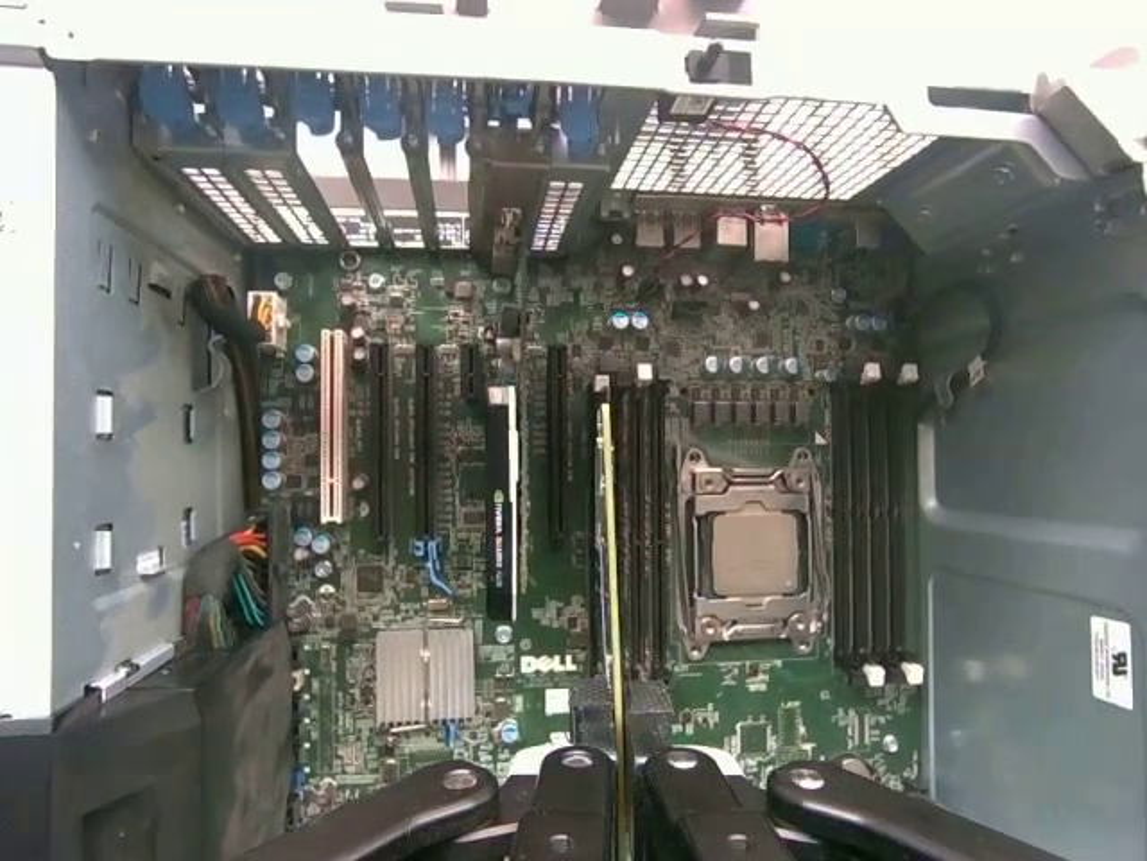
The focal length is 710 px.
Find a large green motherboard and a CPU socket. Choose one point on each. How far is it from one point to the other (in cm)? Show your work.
Large green motherboard: at (746, 341), depth: about 35.3 cm
CPU socket: at (755, 573), depth: about 34.4 cm
Gap across the image: about 11.3 cm
Depth gap = 35.3 - 34.4 = 0.9 cm
Total distance = sqrt(gap across the image^2 + depth gap^2) = sqrt(11.3^2 + 0.9^2) = 11.3 cm
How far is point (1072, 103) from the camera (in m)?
0.22
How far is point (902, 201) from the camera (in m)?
0.30
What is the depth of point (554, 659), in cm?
33.8
